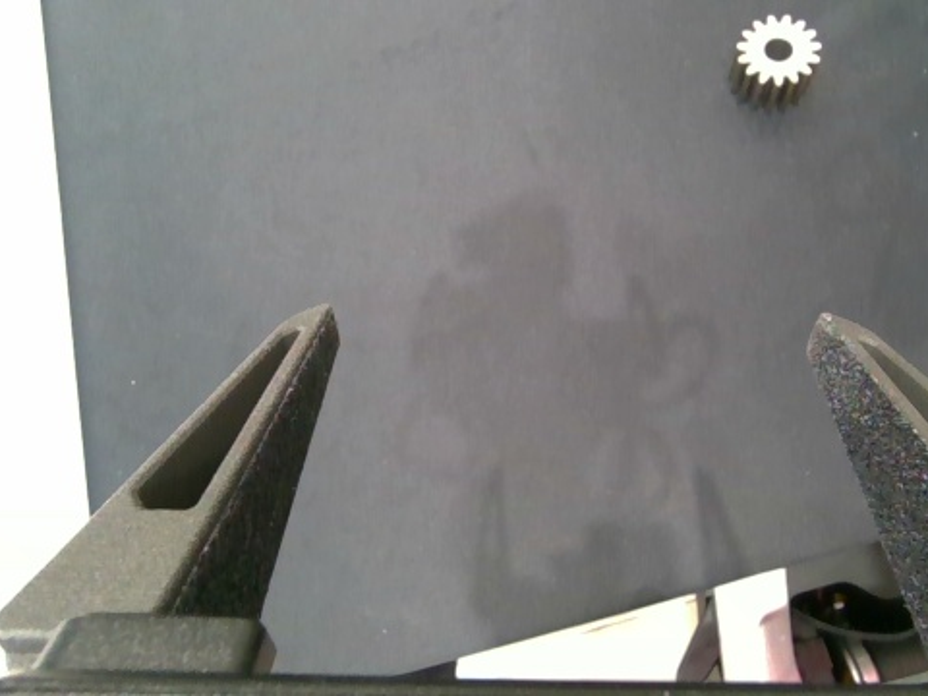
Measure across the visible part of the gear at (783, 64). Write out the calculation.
True size ~ 4.1 cm
Edge pixels: (738, 47), (812, 75)
Apparent size = sqrt((812 - 738)**2 + (75 - 47)**2) = 79 px
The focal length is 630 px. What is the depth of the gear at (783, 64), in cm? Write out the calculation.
Distance = focal length * true size / apparent size = 630 * 4.1 / 79 = 32.7 cm
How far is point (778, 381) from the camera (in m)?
0.317
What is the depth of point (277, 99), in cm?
38.8
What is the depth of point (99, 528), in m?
0.072
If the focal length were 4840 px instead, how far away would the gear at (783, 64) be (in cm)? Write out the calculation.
Distance = focal length * true size / apparent size = 4840 * 4.1 / 79 = 251.2 cm
